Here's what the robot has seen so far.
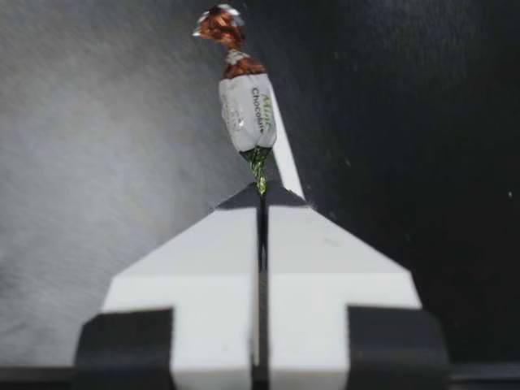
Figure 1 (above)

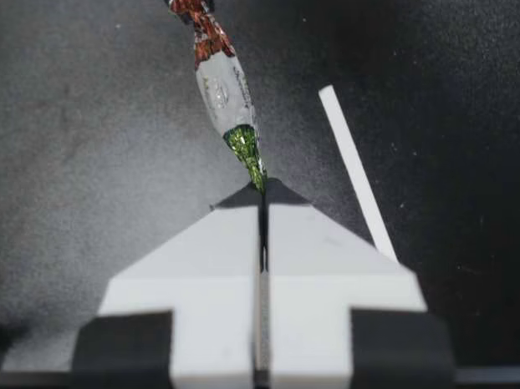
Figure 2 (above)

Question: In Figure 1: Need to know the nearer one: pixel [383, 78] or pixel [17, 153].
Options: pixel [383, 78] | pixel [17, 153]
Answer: pixel [383, 78]

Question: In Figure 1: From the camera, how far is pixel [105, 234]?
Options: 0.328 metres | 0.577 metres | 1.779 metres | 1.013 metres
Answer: 0.328 metres

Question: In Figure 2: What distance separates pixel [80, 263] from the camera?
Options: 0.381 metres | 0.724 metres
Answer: 0.381 metres

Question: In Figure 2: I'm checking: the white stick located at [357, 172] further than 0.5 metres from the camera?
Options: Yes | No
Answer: No

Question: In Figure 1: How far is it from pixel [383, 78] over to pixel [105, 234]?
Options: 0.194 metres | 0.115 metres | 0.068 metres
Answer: 0.194 metres

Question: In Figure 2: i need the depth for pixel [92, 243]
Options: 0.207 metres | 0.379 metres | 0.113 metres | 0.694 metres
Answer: 0.379 metres

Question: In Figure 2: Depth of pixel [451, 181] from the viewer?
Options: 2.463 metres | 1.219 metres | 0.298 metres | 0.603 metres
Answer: 0.298 metres

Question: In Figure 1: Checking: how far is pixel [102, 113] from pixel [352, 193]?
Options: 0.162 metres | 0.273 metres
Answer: 0.162 metres

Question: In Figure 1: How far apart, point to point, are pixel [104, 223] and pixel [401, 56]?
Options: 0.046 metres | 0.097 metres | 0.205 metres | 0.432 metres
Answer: 0.205 metres

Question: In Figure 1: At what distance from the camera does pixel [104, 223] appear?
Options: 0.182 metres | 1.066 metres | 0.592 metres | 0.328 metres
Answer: 0.328 metres

